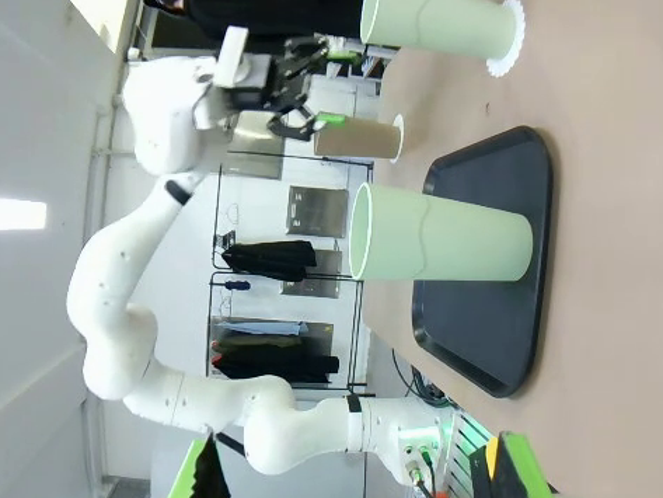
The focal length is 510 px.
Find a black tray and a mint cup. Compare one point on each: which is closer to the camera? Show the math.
Black tray: at (477, 326), depth ≈ 55.9 cm
Mint cup: at (405, 234), depth ≈ 41.5 cm
Compare the depths: 41.5 < 55.9
Closer: mint cup
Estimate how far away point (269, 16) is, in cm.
210.8
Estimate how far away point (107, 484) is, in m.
4.105
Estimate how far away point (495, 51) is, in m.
0.499
